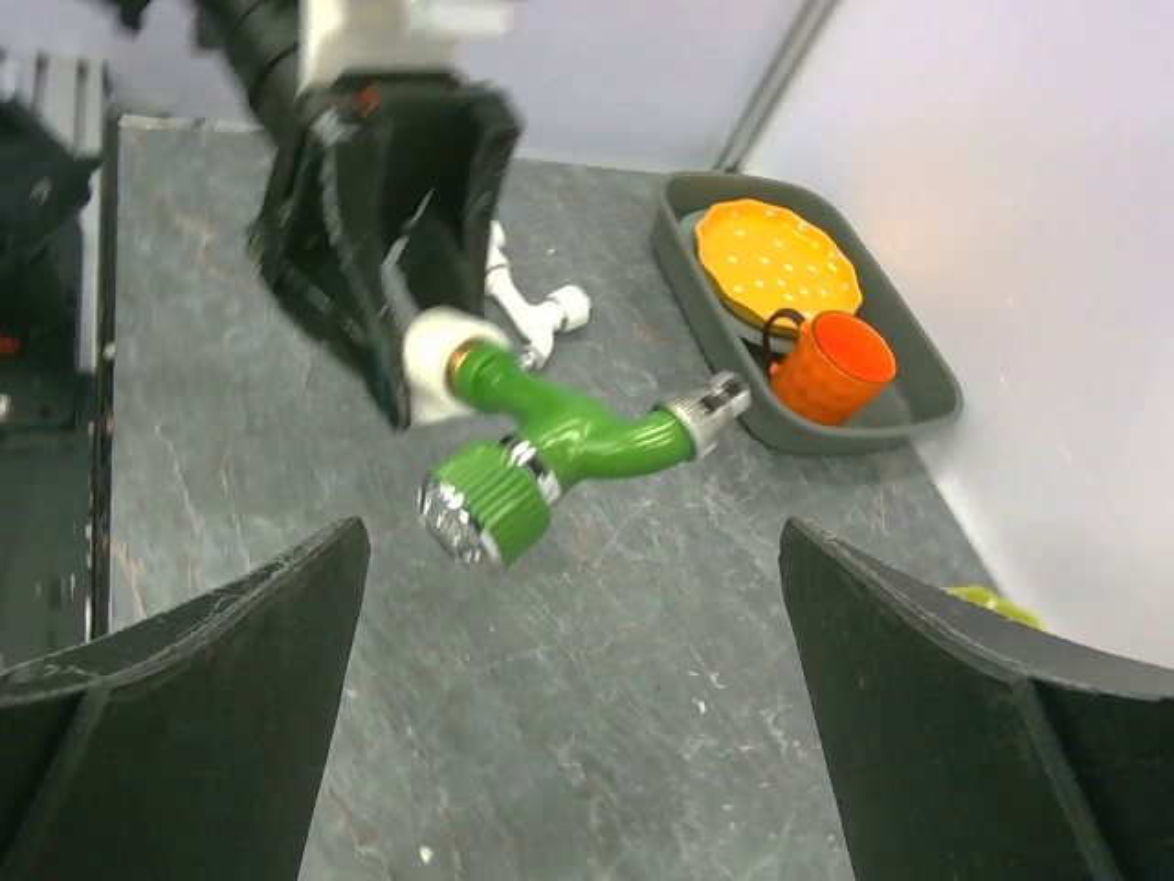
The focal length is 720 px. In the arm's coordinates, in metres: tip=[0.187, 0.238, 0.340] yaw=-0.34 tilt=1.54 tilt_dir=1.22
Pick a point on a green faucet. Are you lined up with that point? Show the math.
Green faucet: at (487, 503)
Where the gripper would land, going straight down: (372, 828)
Offset right in the image ~ -0.007 m, after correcting for the viewing angle (in raw pixels, the point is right of the landing spot)
Offset up in the image ~ 0.042 m
Image right, in the arm's axes = (cos(yaw), sin(yaw)) = (cos(-0.34), sin(-0.34)) = (0.943, -0.333)
Image up, in the arm's axes = (-sin(yaw), cos(yaw)) = (0.333, 0.943)
Move = offset right * image right + offset up * image up = -0.007 * (0.943, -0.333) + 0.042 * (0.333, 0.943) = (0.007, 0.042) m
Goal = tip + move = (0.187, 0.238) + (0.007, 0.042) = (0.194, 0.280) m
Length of the move = sqrt(0.007**2 + 0.042**2) = 0.043 m
Lined up (within 0.02 m)? 0.043 >= 0.02, so no
